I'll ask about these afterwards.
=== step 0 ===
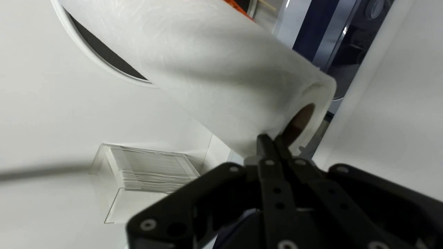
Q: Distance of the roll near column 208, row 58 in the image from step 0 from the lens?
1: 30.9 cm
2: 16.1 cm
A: 2
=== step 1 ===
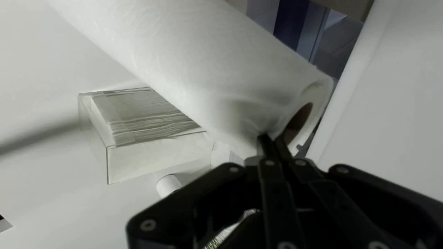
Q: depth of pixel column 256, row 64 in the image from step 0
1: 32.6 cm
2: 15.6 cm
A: 2
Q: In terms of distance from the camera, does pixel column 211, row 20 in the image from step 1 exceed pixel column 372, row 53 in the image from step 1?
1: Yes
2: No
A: 2
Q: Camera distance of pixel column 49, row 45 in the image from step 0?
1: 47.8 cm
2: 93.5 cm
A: 1
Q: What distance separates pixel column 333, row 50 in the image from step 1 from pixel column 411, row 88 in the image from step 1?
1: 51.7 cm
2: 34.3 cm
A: 1
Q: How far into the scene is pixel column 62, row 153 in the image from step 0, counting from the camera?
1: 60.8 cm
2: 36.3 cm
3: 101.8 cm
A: 1
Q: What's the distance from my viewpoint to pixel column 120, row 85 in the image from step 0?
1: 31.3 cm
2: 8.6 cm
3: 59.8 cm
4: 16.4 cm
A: 3
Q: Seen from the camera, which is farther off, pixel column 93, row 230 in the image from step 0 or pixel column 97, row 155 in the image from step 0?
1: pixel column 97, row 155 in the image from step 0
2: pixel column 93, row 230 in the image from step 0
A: 2
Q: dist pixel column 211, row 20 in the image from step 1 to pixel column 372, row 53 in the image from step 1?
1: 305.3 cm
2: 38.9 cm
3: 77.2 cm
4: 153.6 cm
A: 2
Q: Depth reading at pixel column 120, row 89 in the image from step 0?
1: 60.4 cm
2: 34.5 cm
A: 1
